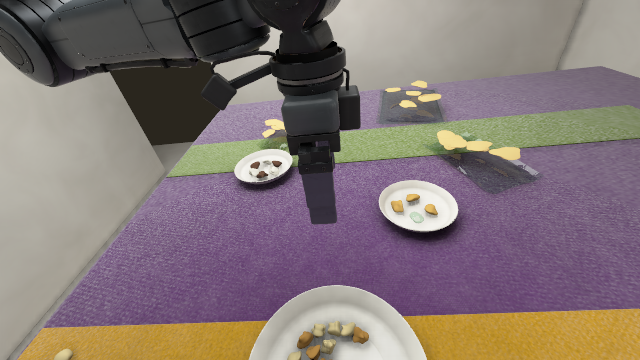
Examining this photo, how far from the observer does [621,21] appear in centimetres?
135.2

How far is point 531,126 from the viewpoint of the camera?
35.51 inches

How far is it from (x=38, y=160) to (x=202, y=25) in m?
1.85

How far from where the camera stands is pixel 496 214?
2.029 ft

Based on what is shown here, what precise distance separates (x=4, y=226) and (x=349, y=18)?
2103mm

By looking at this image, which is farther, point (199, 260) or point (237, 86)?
point (199, 260)

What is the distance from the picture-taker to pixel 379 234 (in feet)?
2.00

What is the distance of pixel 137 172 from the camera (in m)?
2.09

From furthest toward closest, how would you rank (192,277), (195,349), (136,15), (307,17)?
(192,277) > (195,349) > (136,15) > (307,17)

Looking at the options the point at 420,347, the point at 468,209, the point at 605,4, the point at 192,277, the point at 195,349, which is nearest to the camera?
the point at 420,347

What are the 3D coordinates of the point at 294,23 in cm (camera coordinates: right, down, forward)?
(-1.9, -11.7, 19.6)

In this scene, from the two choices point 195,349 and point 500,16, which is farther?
point 500,16

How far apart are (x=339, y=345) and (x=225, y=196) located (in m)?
0.53

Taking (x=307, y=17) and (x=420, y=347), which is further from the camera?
(x=420, y=347)

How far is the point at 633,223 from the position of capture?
557mm

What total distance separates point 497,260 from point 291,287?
415 millimetres

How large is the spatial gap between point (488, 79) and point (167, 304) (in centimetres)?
157.6

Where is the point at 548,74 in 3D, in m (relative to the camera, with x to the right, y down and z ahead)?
(1.105, -0.510, 1.271)

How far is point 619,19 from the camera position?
1.36 metres

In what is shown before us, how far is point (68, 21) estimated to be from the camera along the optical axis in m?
0.28

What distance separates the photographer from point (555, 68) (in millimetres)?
1763

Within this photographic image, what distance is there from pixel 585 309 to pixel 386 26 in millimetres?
1676

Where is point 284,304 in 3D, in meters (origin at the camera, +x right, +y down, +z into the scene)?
(-0.068, 0.238, 0.502)
